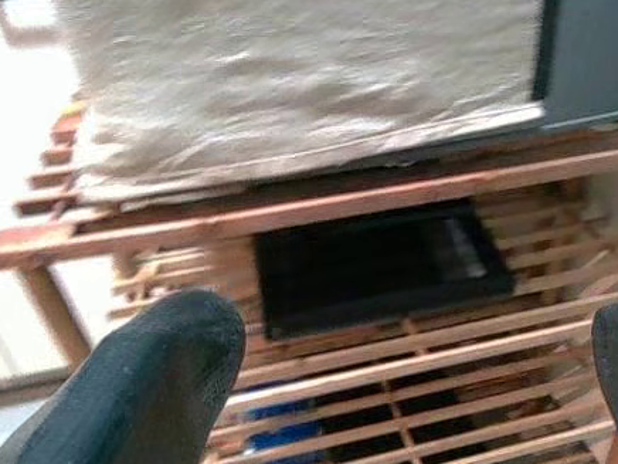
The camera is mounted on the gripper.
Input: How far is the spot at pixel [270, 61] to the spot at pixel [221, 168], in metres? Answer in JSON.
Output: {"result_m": 0.076}
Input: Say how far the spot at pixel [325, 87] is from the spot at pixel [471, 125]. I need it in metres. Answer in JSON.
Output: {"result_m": 0.106}
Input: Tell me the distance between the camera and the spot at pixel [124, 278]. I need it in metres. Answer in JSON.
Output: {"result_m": 0.687}
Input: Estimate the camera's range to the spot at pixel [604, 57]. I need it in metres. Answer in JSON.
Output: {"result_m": 0.399}
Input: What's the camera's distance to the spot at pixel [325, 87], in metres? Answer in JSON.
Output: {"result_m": 0.373}
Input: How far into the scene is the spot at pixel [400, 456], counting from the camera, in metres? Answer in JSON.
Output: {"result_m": 0.627}
